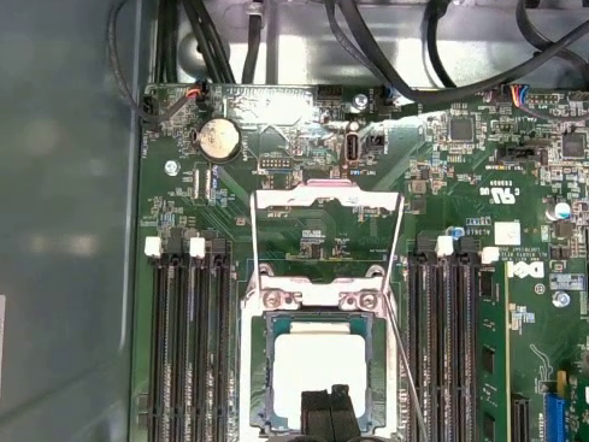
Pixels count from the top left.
The cpu cover at 290,199 — depth, in inches?
9.3
Camera-to-point at 18,317 range, in inches?
5.5
For this image, determine the depth of the point at 290,70. [inches]
10.3
Does the camera see the point at 234,15 from a shorter distance than the point at 82,21?
No.
Let me know whether the point at 284,416 is farther from the camera than 3.8 in.
Yes.
Compute the depth of the point at 141,322 in camera coordinates. [inches]
9.2
